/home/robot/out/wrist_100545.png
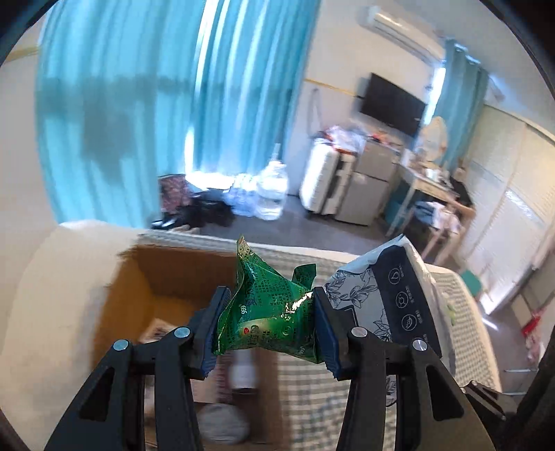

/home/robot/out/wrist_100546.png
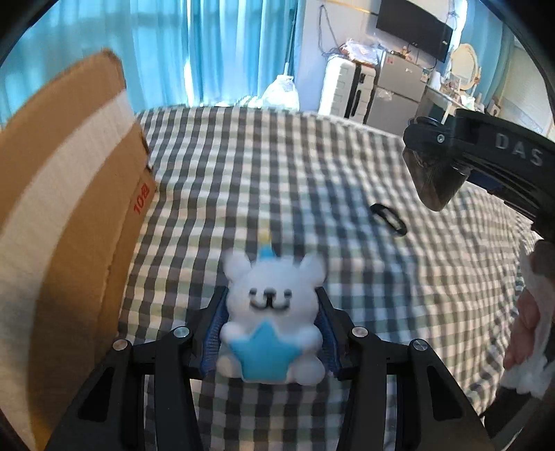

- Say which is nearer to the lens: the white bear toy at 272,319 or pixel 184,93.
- The white bear toy at 272,319.
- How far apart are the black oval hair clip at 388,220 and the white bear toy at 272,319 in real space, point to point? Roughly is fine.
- 0.16 m.
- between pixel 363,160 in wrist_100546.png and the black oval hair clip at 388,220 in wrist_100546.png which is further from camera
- Pixel 363,160 in wrist_100546.png.
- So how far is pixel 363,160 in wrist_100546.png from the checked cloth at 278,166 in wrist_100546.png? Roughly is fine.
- 0.11 m.
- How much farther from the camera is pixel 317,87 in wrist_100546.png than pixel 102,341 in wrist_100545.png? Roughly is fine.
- 1.21 m.
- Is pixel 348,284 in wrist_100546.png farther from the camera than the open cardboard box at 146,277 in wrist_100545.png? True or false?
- False.
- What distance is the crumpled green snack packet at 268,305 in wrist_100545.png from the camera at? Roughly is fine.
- 0.10 m.
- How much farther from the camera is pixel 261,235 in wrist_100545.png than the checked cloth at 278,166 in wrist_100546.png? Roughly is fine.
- 1.33 m.
